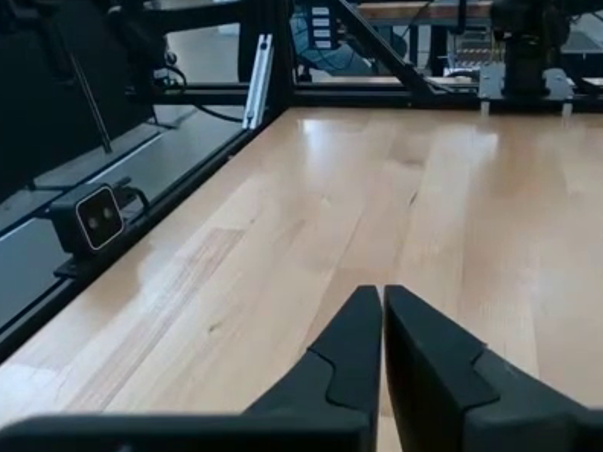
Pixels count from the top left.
<question>i need the depth for the spot at <99, 251></question>
<answer>about 42.3 cm</answer>
<question>i need the depth for the spot at <76, 364></question>
<answer>about 32.5 cm</answer>
<question>i need the depth for the spot at <204, 177></question>
<answer>about 57.3 cm</answer>
